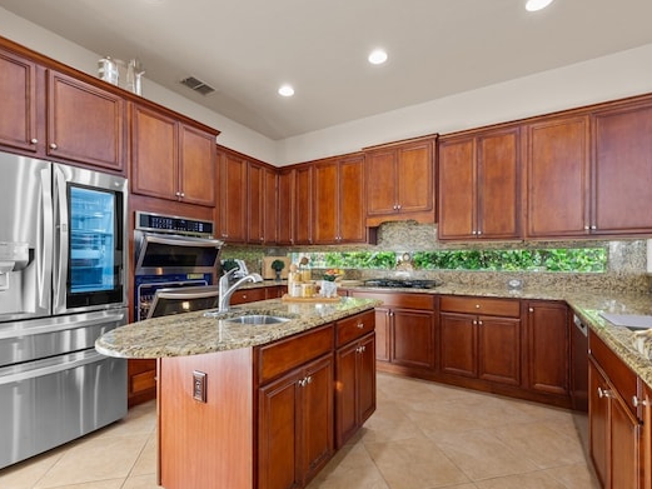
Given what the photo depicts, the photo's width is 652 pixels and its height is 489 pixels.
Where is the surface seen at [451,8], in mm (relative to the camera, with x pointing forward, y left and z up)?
(2444, -919, 1740)

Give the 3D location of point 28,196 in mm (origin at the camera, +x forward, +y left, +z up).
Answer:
(2048, 1845, 295)

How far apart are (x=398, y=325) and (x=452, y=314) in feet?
1.89

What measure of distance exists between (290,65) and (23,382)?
10.4 feet

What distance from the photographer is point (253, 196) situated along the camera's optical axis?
443 centimetres

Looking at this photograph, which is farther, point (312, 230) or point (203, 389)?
point (312, 230)

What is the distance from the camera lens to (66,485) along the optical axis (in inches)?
72.4

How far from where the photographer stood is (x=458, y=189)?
3.50 m

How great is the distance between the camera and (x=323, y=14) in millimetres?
2496

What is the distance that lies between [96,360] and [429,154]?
11.7 feet

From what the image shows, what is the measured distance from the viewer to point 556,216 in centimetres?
302

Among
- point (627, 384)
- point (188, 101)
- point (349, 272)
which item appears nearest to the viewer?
point (627, 384)

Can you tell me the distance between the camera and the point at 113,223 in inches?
99.1

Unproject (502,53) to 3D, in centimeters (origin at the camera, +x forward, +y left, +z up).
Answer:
(302, -160, 174)

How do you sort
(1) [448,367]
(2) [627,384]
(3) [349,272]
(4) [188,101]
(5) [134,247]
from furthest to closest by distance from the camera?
(3) [349,272], (4) [188,101], (1) [448,367], (5) [134,247], (2) [627,384]

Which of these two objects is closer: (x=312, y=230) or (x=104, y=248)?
(x=104, y=248)

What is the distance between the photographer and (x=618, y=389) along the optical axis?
133 centimetres

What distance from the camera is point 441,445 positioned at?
2.24m

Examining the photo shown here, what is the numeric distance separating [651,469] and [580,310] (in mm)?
1195

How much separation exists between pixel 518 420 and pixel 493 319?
0.83 metres

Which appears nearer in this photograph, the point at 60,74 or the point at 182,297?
the point at 60,74

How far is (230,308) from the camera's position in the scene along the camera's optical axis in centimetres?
205

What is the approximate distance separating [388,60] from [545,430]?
333 centimetres
